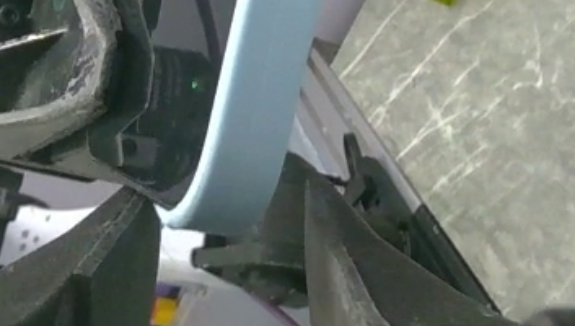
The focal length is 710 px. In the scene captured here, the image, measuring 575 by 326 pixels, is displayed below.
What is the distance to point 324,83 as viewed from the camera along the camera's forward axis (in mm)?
694

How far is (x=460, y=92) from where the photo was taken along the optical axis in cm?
50.9

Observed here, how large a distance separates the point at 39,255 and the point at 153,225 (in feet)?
0.107

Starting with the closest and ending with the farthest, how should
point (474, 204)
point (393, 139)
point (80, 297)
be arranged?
point (80, 297), point (474, 204), point (393, 139)

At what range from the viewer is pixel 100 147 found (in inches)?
5.96

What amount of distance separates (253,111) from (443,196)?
1.371 ft

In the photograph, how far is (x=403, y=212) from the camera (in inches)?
20.62

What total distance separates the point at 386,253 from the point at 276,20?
37mm

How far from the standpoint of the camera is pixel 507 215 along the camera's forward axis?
0.442 metres

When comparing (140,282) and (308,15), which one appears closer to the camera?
(308,15)

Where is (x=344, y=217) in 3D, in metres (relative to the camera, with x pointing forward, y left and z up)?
(0.118, -0.009, -0.009)

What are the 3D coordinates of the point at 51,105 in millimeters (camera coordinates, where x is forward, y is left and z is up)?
(155, 53, 13)

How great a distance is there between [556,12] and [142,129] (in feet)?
1.213

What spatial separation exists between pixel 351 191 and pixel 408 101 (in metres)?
0.084

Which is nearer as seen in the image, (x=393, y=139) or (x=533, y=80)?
(x=533, y=80)

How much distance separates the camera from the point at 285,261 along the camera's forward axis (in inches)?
16.58

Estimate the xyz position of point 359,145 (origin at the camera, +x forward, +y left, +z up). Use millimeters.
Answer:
(604, -60, 15)

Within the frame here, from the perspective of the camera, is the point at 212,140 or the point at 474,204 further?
the point at 474,204

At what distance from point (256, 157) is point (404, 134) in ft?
1.536

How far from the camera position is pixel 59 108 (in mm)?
151

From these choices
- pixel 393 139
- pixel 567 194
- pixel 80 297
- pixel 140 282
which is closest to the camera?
pixel 80 297

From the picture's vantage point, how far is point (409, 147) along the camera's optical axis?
0.547 m

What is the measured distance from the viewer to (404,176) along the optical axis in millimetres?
545
